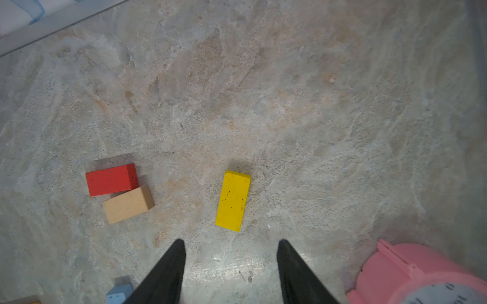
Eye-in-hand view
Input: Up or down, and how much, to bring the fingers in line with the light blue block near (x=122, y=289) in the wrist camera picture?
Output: Down 169 mm
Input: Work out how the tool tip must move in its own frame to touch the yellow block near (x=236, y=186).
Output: Right 2 mm, then down 31 mm, then forward 95 mm
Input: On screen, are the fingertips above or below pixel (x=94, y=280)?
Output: Above
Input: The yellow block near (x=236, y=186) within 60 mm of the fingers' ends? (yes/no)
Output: No
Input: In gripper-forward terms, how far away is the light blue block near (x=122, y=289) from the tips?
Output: 64 mm
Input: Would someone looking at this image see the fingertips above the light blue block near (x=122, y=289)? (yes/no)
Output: Yes
